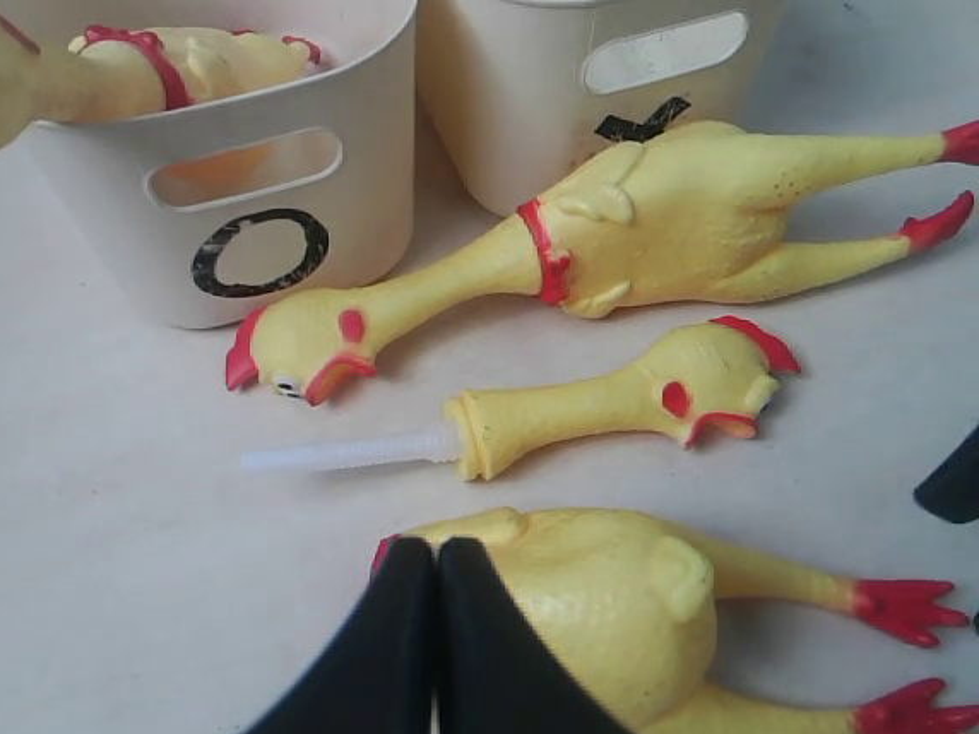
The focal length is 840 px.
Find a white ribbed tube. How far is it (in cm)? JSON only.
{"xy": [437, 443], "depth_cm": 36.5}
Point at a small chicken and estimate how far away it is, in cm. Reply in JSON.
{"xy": [620, 589], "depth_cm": 27.4}
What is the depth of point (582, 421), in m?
0.368
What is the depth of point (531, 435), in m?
0.363
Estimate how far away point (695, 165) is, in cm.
36.9
